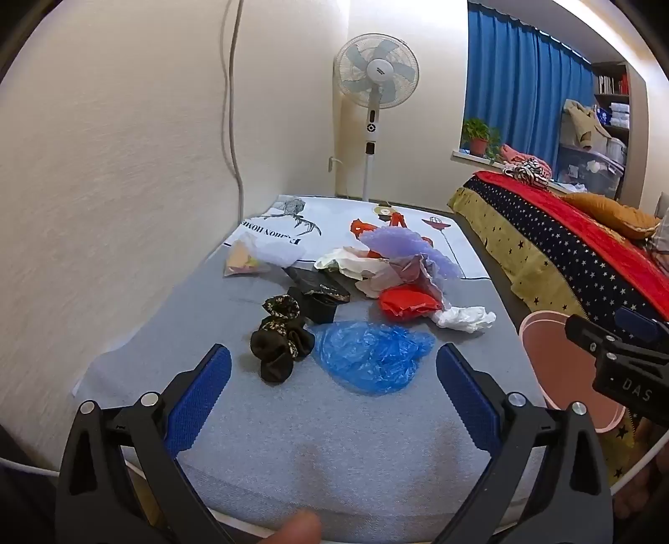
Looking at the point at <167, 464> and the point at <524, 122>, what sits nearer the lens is the point at <167, 464>.
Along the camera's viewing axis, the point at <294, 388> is 21.9 cm out.
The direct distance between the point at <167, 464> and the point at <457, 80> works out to 187.2 cm.
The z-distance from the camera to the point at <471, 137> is 151.2 cm.
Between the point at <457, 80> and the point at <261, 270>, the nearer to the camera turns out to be the point at <261, 270>.
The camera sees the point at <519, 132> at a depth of 164.6 cm.
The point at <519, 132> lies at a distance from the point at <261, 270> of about 255.9 cm.
